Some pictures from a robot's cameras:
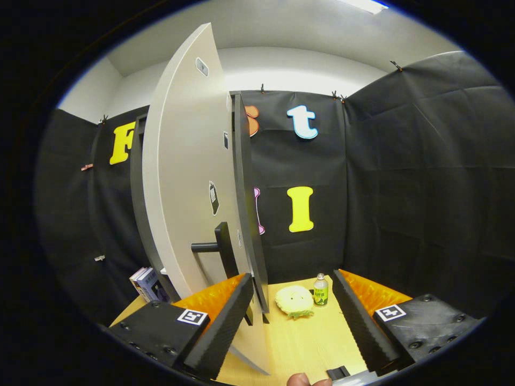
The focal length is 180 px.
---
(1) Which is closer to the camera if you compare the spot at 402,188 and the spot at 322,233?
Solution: The spot at 402,188 is in front.
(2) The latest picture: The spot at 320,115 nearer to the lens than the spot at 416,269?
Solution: No
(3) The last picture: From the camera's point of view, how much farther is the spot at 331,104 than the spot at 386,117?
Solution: Close to 0.335m.
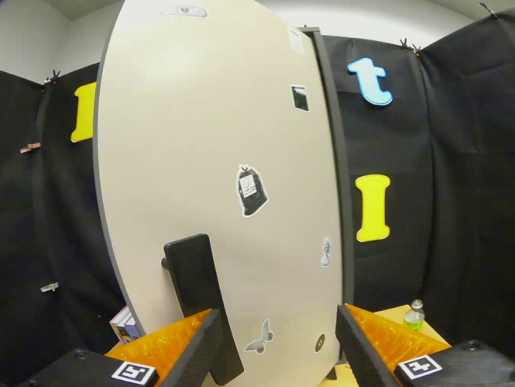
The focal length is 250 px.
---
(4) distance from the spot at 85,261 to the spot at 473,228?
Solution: Somewhere around 1.554m.
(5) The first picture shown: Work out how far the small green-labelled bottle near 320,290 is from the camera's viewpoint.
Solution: Close to 0.554m.
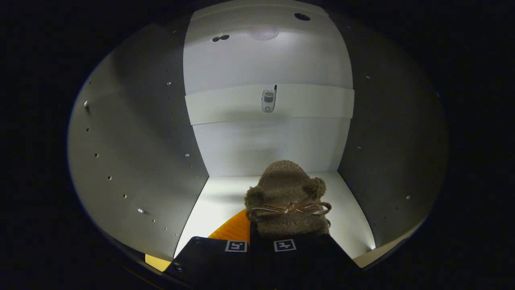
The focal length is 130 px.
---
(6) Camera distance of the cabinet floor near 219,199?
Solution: It's about 0.248m away.
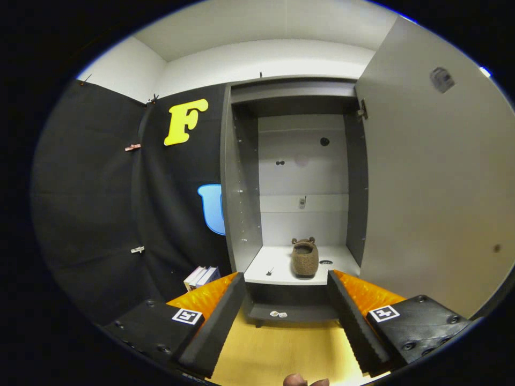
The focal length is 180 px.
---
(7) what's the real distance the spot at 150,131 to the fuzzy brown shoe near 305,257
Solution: approx 1.143m
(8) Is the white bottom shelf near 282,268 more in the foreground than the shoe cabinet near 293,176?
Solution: Yes
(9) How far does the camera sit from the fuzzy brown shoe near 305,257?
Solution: Approximately 0.426m.
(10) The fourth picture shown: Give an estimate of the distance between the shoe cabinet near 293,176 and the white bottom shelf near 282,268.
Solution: Around 0.386m, point to point.
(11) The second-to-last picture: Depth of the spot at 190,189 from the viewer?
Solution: About 0.233m.
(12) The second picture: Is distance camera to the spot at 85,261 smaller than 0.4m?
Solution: No
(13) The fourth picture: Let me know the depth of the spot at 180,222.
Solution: 0.857m, roughly.
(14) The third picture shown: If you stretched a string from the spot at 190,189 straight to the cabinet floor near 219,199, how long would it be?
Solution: About 0.064m.
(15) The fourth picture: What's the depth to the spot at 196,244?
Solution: That's 0.857m.
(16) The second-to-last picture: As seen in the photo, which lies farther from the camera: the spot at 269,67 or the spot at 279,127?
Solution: My answer is the spot at 279,127.
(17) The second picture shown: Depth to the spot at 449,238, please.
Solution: Depth: 0.839m.
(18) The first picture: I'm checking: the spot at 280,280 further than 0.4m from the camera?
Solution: Yes
